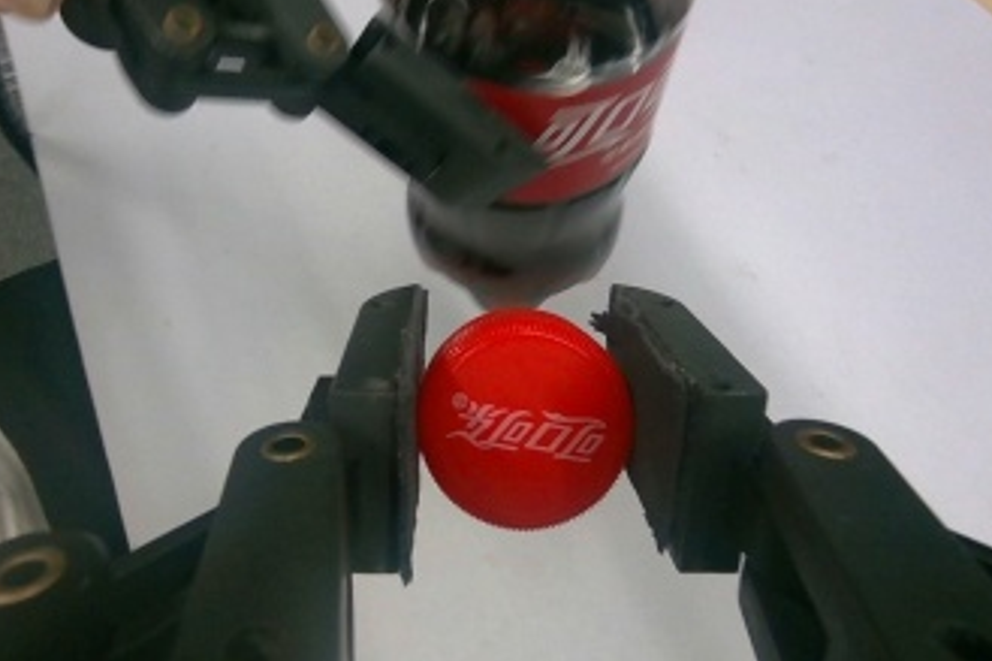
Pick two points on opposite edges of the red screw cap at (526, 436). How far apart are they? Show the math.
Real size ≈ 3.0 cm
Edges: (526, 309), (526, 529)
Size in pixels = 529 − 309 = 220 px
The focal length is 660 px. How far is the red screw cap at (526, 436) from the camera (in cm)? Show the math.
Distance from the camera = focal length × real size ÷ size in pixels = 660 × 3.0 ÷ 220 = 9.0 cm
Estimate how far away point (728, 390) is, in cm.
7.3
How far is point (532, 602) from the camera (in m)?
0.24
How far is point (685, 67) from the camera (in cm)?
34.5
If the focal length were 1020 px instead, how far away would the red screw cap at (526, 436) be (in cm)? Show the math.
Distance from the camera = focal length × real size ÷ size in pixels = 1020 × 3.0 ÷ 220 = 13.9 cm
